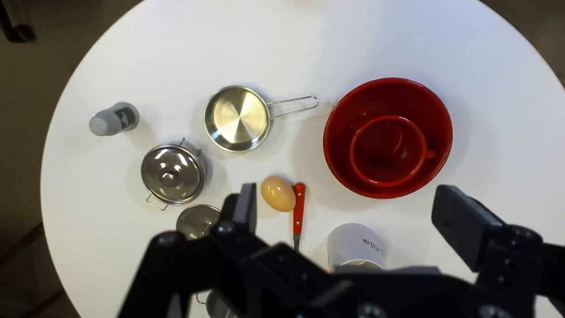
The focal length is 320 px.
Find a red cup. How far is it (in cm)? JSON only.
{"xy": [388, 150], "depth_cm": 47.2}
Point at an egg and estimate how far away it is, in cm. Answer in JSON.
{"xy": [278, 193], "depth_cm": 48.4}
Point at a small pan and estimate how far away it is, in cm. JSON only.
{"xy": [237, 119], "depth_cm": 48.4}
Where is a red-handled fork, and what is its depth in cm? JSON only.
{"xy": [298, 207], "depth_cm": 51.6}
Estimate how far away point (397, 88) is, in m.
0.42
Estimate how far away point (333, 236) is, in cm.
51.7
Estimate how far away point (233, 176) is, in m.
0.53
